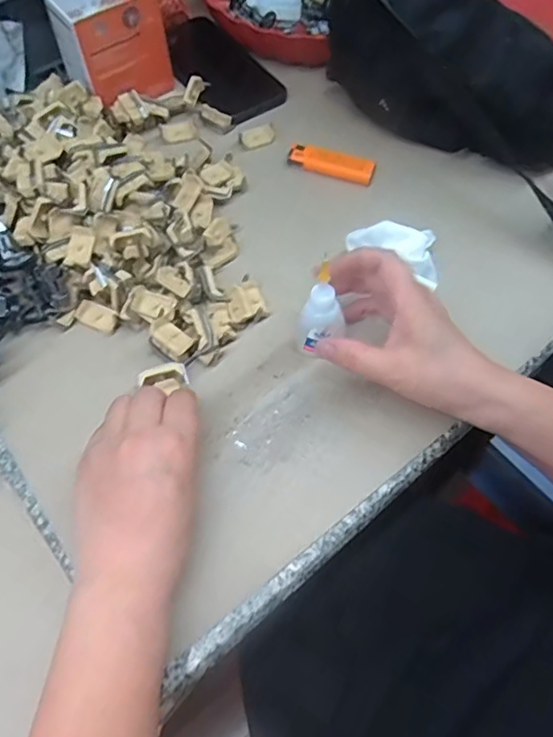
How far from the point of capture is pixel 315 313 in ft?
1.216

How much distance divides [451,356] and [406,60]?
28.6cm

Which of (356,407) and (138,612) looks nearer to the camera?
(138,612)

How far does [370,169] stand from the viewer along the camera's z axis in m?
0.484

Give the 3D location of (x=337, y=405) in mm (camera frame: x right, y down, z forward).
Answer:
(44, 26, 391)

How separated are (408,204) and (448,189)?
0.038 m

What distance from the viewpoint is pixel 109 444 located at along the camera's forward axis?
12.22 inches

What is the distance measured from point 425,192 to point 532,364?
0.620 feet

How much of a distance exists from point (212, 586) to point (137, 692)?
83 mm

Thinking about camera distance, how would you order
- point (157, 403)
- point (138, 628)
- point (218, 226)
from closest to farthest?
point (138, 628) → point (157, 403) → point (218, 226)

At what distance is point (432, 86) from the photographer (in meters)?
0.451

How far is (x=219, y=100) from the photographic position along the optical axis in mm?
728

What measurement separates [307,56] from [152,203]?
0.900 ft

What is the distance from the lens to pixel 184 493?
30.3 centimetres

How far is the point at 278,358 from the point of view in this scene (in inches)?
15.95

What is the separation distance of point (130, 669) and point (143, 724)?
0.077 ft

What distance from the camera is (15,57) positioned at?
1.632 feet

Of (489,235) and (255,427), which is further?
(489,235)

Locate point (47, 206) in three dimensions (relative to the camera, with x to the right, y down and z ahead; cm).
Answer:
(-17.1, -12.2, 40.7)

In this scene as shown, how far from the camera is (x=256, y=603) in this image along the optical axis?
33.5cm

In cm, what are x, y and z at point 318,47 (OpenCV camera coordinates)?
(4.4, -33.3, 54.6)

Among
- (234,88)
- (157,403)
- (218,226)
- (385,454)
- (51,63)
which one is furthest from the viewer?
(234,88)
